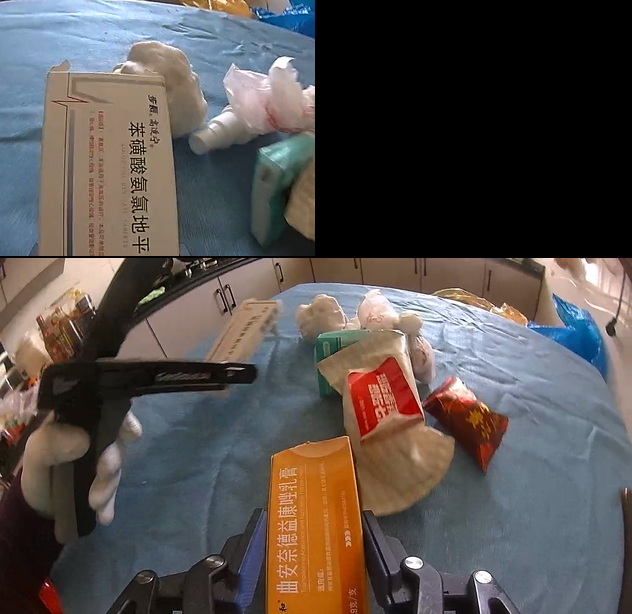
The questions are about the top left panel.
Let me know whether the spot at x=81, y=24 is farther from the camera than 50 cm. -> no
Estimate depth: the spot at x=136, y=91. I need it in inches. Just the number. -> 4.7
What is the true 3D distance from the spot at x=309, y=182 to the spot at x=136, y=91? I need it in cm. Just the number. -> 10.3
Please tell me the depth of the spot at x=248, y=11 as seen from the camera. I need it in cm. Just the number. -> 73.4
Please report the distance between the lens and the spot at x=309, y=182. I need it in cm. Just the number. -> 14.1
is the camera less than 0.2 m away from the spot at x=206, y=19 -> no
